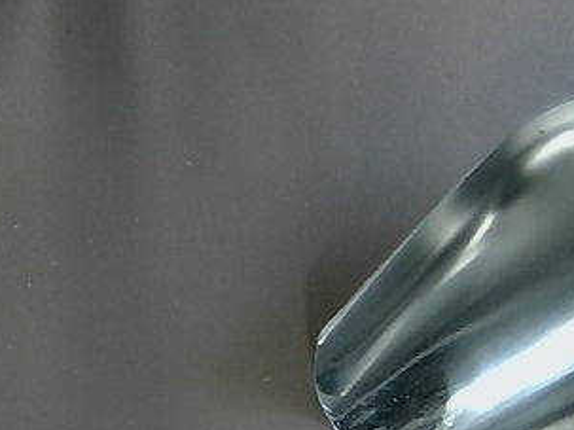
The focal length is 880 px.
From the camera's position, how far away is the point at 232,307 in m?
0.294

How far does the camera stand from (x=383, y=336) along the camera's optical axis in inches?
11.16

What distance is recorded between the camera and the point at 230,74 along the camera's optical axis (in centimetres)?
30.3

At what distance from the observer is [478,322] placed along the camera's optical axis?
0.281 metres

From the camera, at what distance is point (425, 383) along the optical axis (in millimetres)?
283

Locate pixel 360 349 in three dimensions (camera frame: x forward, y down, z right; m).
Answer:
(0.285, 0.044, 0.024)

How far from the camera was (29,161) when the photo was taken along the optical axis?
0.969 feet

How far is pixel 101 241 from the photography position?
294mm

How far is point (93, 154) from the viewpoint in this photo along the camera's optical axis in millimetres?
297

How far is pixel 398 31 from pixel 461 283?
0.295 ft

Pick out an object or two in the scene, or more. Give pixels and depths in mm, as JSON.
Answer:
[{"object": "metal scoop", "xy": [571, 292], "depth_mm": 280}]

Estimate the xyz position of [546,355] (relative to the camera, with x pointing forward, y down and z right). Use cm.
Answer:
(28.1, 4.4, 8.1)

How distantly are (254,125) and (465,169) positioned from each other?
72 millimetres

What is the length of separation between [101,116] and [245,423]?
115 millimetres

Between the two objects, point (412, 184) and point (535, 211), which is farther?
point (412, 184)

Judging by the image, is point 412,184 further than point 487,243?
Yes
